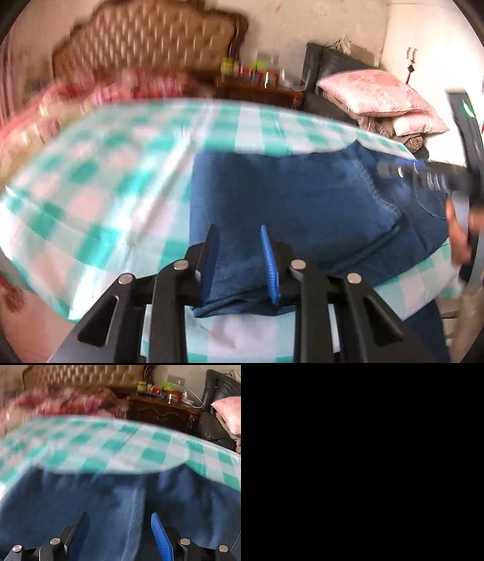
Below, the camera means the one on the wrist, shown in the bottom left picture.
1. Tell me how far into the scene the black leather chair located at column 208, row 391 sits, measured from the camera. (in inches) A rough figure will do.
About 34 in
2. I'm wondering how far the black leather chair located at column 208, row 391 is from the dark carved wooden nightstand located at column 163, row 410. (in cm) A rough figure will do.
About 49 cm
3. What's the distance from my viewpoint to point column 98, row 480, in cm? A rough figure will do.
About 25 cm
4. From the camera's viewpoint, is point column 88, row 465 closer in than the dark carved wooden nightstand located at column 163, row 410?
Yes
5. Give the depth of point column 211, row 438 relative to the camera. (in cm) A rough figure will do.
About 55 cm
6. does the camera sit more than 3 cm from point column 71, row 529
Yes
